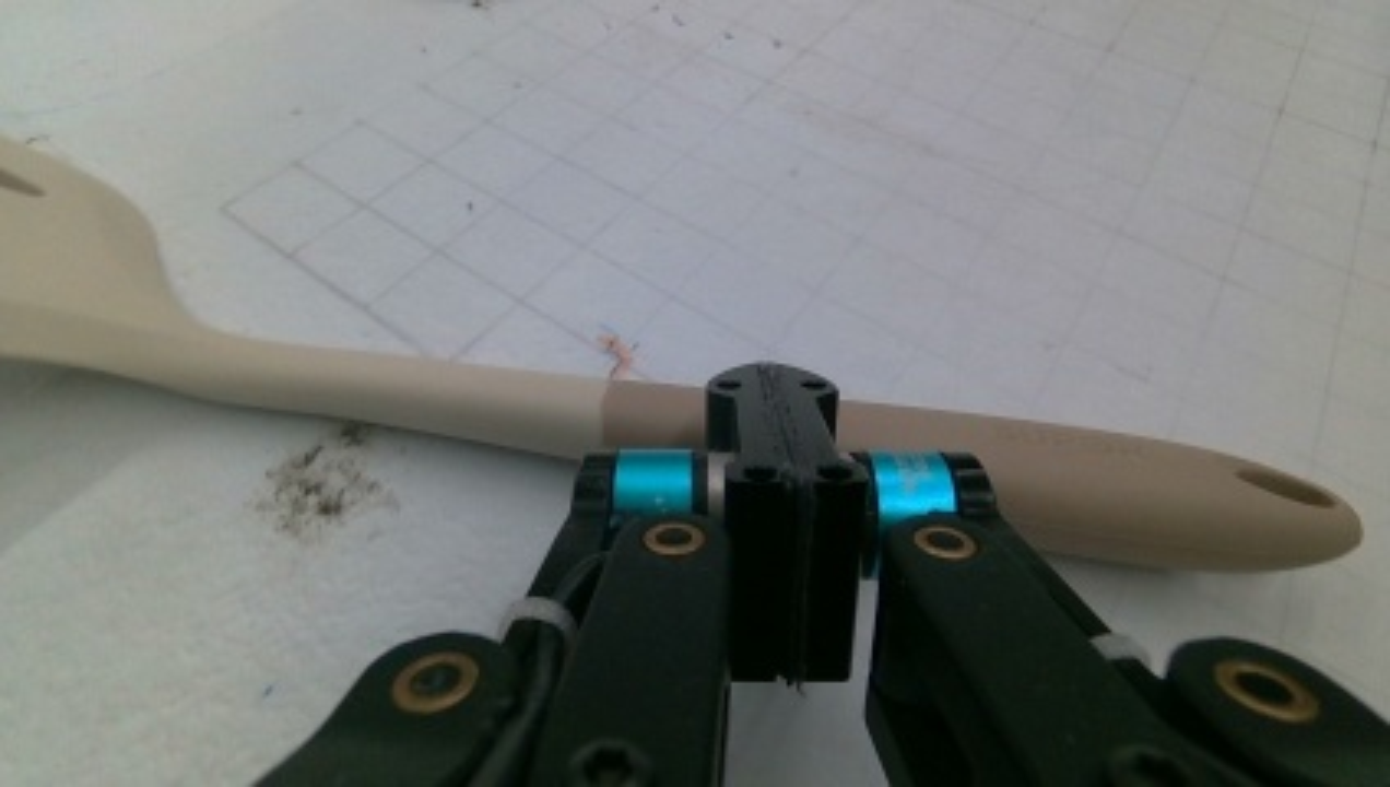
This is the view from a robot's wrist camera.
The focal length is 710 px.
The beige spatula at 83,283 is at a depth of 5 inches.
